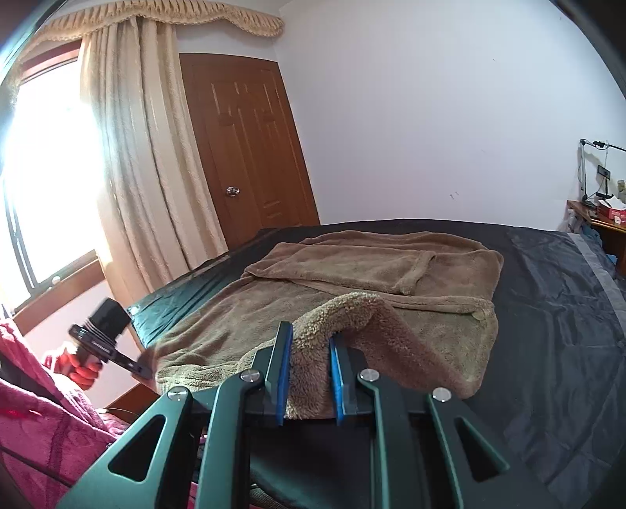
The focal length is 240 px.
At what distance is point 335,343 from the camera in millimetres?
97

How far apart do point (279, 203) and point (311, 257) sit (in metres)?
1.465

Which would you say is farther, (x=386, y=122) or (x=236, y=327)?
(x=386, y=122)

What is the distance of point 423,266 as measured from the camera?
35.0cm

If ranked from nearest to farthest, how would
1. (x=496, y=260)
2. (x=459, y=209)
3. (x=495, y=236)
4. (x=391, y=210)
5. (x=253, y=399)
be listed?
(x=253, y=399) → (x=496, y=260) → (x=495, y=236) → (x=459, y=209) → (x=391, y=210)

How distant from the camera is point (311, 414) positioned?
89 millimetres

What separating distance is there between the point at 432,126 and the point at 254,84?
1.408m

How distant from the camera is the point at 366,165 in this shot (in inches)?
67.84

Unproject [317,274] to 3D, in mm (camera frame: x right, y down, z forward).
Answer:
(14, 15, 423)

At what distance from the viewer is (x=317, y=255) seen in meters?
0.520

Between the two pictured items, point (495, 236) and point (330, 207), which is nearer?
point (495, 236)

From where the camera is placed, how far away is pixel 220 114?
133.9 centimetres

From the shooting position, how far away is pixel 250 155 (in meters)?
1.594

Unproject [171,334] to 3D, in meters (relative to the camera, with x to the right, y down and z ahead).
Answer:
(-0.250, 0.125, 0.370)

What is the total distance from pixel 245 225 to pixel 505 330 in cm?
162.5

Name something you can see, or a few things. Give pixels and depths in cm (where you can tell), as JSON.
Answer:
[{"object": "dark bed cover", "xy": [555, 313]}, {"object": "tan fleece garment", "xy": [375, 270], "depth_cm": 38.4}, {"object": "wooden side table", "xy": [602, 231]}, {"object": "wooden door", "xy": [250, 148], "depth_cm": 158.2}]

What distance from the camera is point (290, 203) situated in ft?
6.479

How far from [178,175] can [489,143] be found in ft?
6.244
